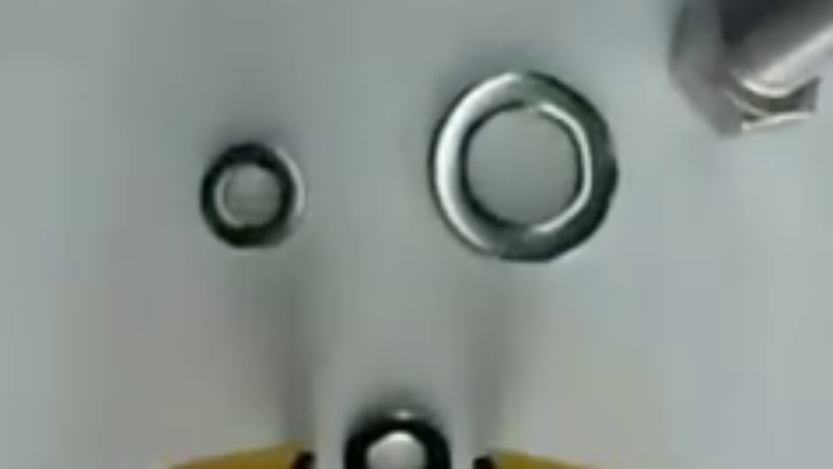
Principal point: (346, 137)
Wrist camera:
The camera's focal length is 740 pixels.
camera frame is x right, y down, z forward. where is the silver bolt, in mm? (69, -15, 116)
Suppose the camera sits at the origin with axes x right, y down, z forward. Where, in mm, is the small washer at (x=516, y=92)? (29, -7, 135)
